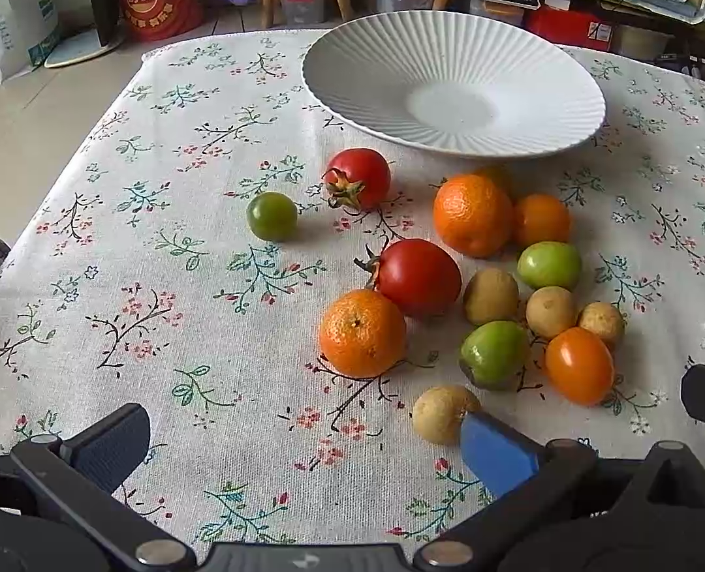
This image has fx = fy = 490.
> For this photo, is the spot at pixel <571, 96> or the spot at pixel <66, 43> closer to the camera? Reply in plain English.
That's the spot at pixel <571, 96>.
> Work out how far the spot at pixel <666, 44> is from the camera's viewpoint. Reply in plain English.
It's 101.8 centimetres away.
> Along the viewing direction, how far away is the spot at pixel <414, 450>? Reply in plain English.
18.1 centimetres.
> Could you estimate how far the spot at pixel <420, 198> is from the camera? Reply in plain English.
Estimated at 26.8 centimetres.
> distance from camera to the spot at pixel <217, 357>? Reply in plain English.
Looks like 20.7 centimetres.
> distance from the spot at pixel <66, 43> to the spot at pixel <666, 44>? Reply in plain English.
Around 172.8 centimetres.
